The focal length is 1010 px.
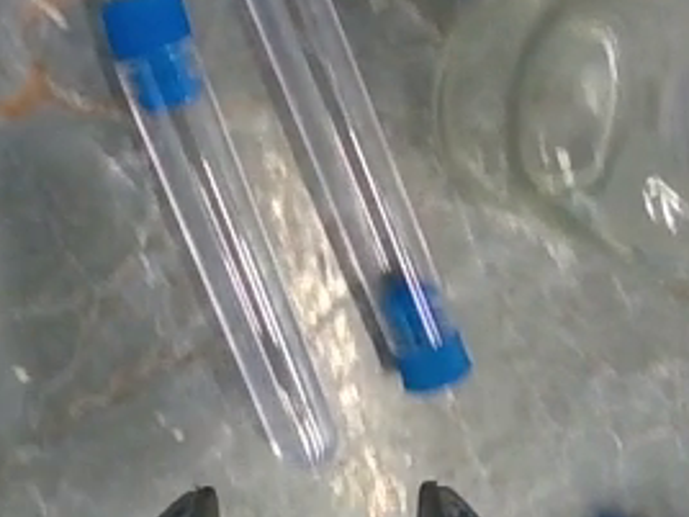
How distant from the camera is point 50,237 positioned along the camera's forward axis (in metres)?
0.166

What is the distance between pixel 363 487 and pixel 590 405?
0.050 m

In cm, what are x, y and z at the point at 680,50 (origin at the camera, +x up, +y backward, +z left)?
(2.5, -12.8, -4.1)

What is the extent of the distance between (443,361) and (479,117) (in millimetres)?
43

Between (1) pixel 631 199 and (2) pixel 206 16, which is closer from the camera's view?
(1) pixel 631 199

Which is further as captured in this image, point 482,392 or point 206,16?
point 482,392

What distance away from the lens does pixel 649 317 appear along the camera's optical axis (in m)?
0.204

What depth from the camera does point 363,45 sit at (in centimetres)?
17.7

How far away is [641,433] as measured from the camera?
20.9cm

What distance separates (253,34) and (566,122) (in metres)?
0.055

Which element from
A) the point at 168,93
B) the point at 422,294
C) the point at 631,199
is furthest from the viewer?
the point at 422,294

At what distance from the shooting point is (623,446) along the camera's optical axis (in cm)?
20.8

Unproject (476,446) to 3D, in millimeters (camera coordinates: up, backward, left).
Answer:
(-37, -197, -26)

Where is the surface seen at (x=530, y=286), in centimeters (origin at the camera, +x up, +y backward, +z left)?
(-0.6, -19.5, -3.6)

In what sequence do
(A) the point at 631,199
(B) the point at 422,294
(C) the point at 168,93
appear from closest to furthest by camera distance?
(A) the point at 631,199, (C) the point at 168,93, (B) the point at 422,294

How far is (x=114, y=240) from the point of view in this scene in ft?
0.554

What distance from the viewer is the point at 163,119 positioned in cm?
16.8

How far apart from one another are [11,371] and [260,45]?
0.224 ft

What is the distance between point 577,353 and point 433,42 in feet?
0.220

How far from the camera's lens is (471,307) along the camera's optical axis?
0.628 feet

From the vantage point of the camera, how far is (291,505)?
187 millimetres
